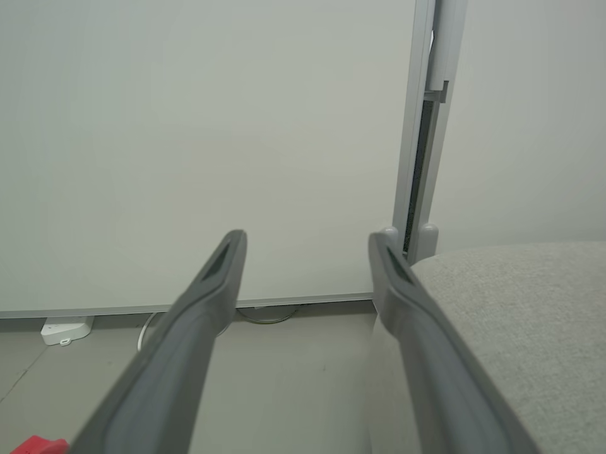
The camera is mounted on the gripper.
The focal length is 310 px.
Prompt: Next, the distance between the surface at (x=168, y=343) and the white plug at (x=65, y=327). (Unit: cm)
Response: 81.1 centimetres

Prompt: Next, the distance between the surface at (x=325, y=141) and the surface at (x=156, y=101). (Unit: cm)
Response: 27.0 centimetres

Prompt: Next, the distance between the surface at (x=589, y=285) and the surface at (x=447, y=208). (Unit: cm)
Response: 35.1 centimetres

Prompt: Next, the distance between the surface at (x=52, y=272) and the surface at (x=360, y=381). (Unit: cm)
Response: 63.9 centimetres

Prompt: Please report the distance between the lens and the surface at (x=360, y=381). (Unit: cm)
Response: 57.1 centimetres

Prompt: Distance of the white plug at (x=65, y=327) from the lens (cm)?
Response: 67.6 centimetres

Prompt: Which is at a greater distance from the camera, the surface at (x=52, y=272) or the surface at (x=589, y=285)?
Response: the surface at (x=52, y=272)

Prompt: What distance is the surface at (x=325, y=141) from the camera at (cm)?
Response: 51.4 centimetres

